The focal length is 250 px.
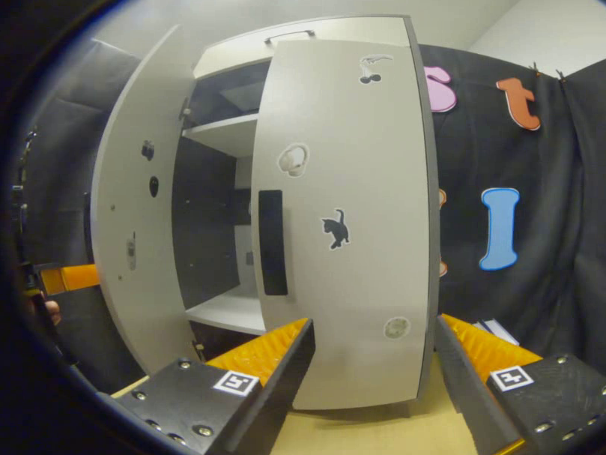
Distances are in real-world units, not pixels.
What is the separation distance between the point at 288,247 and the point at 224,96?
518mm

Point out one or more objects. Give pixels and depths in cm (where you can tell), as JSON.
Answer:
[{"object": "black cat", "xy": [335, 229], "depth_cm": 35.4}, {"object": "wooden tabletop", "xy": [370, 441]}]

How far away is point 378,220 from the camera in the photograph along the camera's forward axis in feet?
1.120

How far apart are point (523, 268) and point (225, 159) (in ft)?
3.418

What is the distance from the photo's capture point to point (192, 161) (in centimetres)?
49.0

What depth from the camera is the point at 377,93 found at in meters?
0.330

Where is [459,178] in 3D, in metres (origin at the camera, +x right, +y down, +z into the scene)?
(0.471, -0.173, 0.603)

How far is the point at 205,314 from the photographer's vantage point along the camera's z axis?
472 millimetres

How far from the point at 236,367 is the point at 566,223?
3.323 ft

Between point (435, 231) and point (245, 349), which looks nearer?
point (245, 349)

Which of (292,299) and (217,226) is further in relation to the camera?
(217,226)

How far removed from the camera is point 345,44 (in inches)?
13.44

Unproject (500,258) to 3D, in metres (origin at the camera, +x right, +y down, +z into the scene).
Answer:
(0.630, 0.127, 0.579)

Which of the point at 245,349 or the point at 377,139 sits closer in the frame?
the point at 245,349

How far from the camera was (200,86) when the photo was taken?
0.440m

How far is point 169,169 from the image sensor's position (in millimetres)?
411

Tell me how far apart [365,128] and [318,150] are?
0.274ft

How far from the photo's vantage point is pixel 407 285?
338 millimetres
